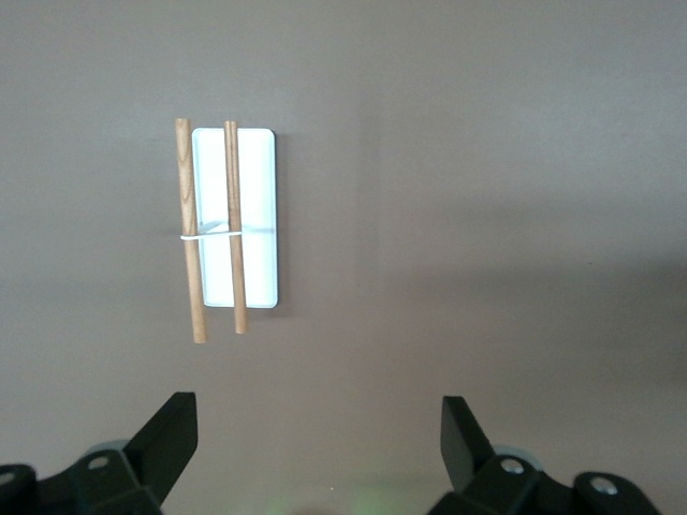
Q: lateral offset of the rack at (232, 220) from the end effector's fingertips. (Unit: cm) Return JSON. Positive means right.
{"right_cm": -11.6}
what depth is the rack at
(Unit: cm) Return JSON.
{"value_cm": 45.6}
